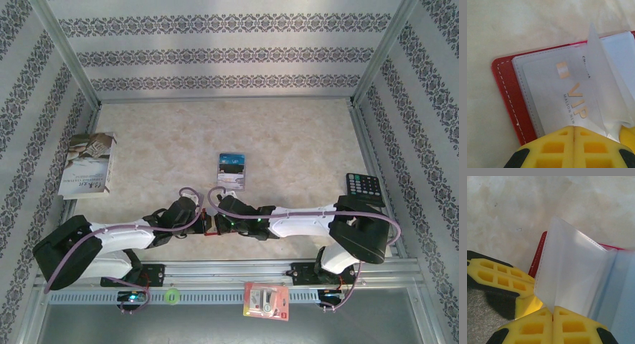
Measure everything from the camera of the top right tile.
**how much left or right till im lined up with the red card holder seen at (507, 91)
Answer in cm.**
That's 4.0 cm to the left.

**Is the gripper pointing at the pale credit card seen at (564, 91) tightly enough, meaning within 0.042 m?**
yes

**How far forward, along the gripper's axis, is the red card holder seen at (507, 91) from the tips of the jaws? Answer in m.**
0.005 m along the approach axis.

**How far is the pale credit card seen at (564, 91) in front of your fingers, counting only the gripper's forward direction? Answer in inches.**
0.9 in from the fingertips.

